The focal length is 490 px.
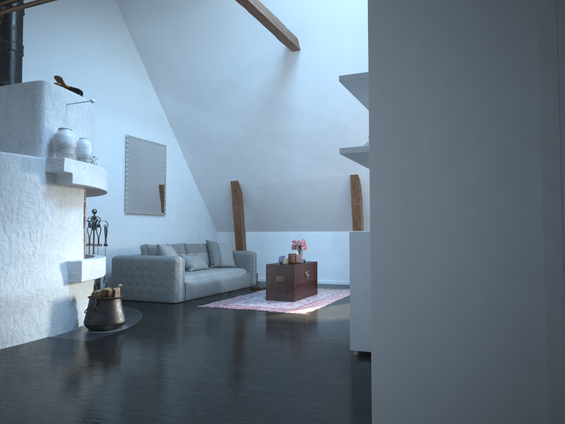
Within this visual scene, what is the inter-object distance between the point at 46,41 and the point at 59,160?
2.61 m

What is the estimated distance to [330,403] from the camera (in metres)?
2.61

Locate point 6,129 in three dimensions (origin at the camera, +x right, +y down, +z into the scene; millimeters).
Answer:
(-2578, -772, 4577)

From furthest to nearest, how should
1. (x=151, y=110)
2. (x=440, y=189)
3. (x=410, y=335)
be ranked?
(x=151, y=110) > (x=410, y=335) > (x=440, y=189)

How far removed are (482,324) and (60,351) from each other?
3508mm

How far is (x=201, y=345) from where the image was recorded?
3.95 m

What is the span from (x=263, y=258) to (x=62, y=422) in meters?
7.09

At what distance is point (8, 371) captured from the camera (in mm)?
3230

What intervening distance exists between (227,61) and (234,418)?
19.6ft

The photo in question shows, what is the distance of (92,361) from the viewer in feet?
11.4

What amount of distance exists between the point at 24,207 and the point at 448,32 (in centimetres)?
400

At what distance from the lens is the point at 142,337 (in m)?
4.30

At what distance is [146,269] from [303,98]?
11.1 ft

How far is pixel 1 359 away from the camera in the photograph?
11.6ft

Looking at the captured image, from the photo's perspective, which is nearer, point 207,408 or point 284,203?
point 207,408

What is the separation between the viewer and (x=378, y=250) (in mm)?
1579

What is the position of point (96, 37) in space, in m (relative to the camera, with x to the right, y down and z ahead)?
(-2.63, -2.48, 6.94)

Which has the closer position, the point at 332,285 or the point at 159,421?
the point at 159,421

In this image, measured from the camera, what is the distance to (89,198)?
6.75 m

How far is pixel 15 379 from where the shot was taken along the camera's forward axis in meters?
3.04

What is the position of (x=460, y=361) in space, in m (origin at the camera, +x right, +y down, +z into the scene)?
(0.45, 0.37, 1.22)

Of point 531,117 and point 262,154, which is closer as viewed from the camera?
point 531,117

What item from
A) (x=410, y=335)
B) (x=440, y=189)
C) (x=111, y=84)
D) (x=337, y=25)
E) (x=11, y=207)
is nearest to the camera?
(x=440, y=189)
